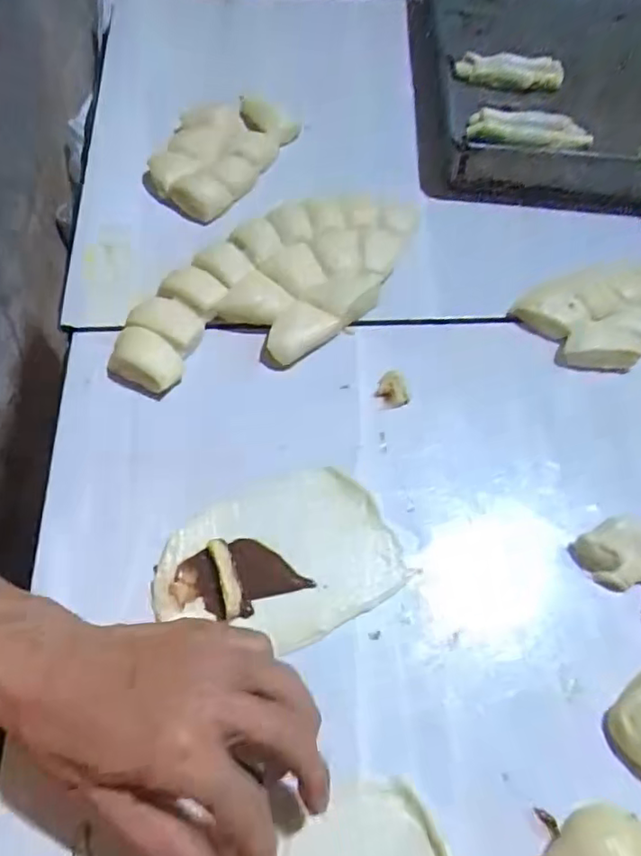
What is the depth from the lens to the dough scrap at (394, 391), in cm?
41.4
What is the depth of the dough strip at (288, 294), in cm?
44.3
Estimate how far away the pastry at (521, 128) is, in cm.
56.0
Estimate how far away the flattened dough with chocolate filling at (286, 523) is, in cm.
35.4
